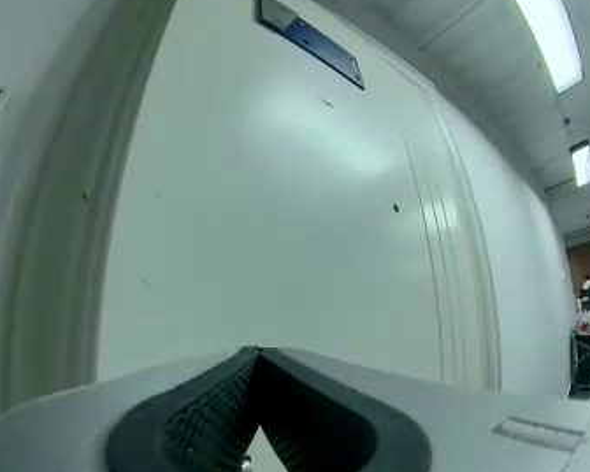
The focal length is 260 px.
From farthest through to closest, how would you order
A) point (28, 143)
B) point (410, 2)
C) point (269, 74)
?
point (410, 2) > point (269, 74) > point (28, 143)

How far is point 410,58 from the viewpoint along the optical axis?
997 millimetres

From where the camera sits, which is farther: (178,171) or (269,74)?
(269,74)

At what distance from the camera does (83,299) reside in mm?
210

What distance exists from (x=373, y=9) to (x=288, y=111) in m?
1.146

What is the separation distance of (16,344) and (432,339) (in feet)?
1.944

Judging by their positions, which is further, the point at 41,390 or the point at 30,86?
the point at 30,86

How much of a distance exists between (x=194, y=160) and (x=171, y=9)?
0.247 metres

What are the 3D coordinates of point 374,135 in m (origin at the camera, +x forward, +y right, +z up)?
(0.494, 0.159, 0.192)

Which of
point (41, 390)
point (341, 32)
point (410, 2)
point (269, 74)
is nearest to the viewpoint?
point (41, 390)

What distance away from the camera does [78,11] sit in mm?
257

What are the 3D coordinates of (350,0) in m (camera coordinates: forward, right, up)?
(0.878, 0.268, 0.969)

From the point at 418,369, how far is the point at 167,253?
42.2cm

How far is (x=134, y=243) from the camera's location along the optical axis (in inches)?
7.35

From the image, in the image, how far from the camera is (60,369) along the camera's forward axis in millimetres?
181

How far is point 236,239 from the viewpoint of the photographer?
0.817 feet

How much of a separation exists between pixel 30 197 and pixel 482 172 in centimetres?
134.6

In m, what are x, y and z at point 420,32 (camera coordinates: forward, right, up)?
(1.100, 0.677, 1.013)

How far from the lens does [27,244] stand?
18.6 centimetres

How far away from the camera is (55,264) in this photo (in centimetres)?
20.0

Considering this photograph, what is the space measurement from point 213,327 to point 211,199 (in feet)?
0.389

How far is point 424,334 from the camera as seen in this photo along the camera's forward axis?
43.5cm

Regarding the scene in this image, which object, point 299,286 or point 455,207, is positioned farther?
point 455,207
